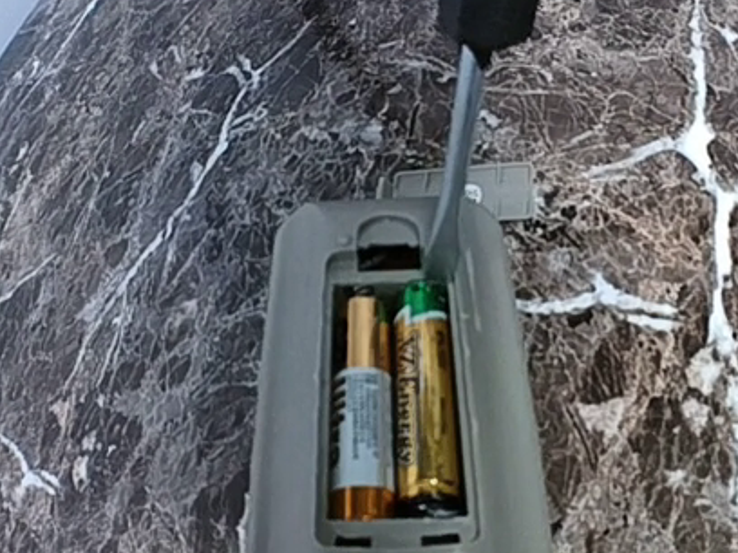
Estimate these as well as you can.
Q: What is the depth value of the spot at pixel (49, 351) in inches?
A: About 11.6 inches
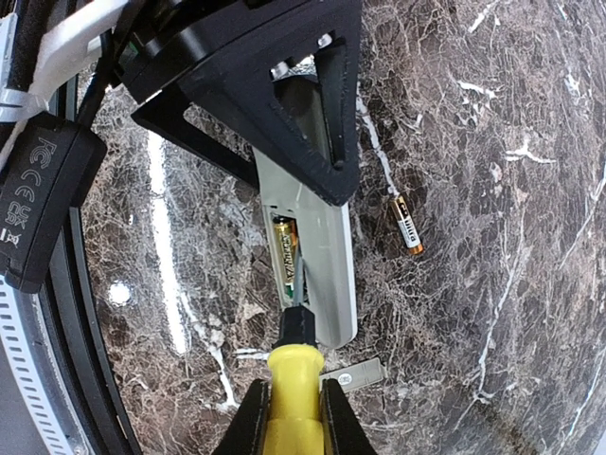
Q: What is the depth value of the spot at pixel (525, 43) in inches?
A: About 8.6 inches
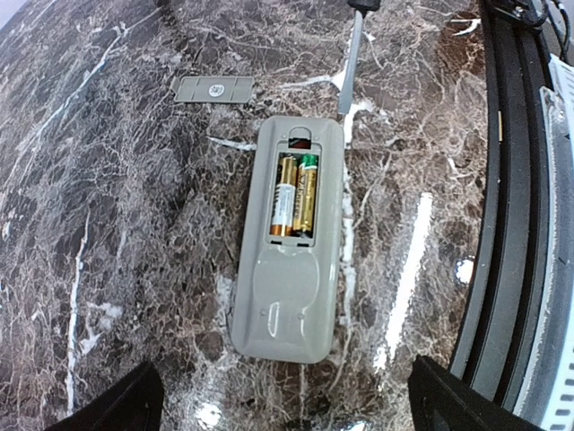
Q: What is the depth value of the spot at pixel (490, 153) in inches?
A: About 6.9 inches
